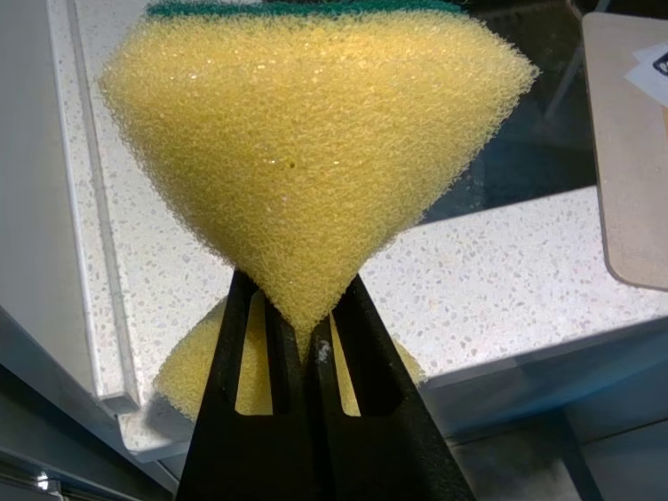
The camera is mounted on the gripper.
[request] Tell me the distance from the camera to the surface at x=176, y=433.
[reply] About 31.1 cm
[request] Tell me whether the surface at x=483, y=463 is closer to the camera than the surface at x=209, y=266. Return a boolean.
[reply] False
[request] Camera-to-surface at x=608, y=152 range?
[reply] About 44.0 cm
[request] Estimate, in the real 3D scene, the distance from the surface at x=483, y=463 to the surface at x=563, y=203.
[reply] About 88.2 cm
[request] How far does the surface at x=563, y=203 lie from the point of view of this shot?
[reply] About 41.7 cm
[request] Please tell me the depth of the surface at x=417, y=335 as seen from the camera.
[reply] About 35.7 cm
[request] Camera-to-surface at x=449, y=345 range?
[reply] About 35.7 cm
